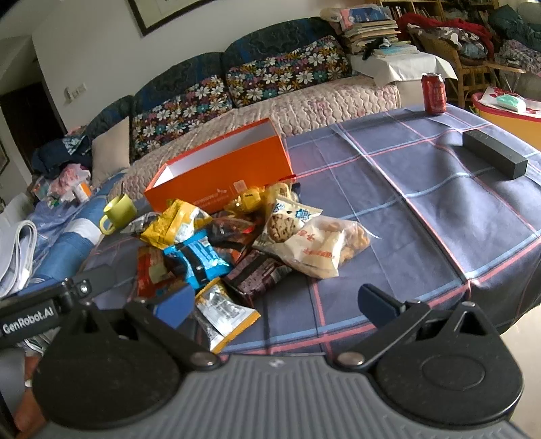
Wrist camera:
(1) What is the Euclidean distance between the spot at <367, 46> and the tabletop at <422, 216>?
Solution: about 1.263 metres
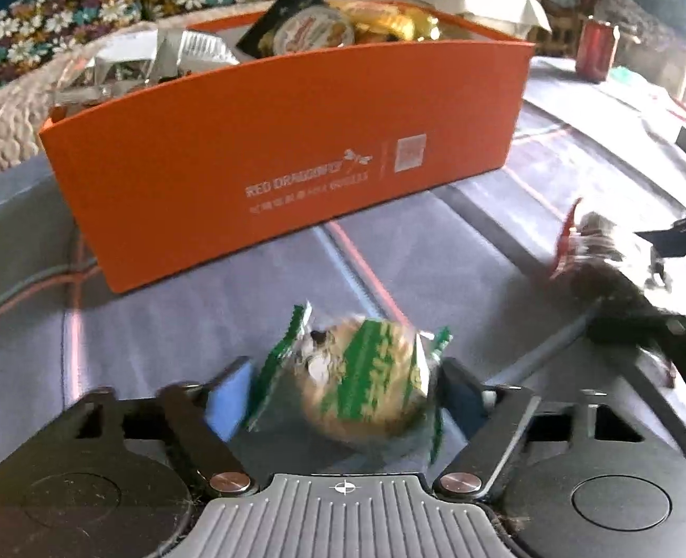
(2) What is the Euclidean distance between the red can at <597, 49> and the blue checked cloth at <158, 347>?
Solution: about 0.732 metres
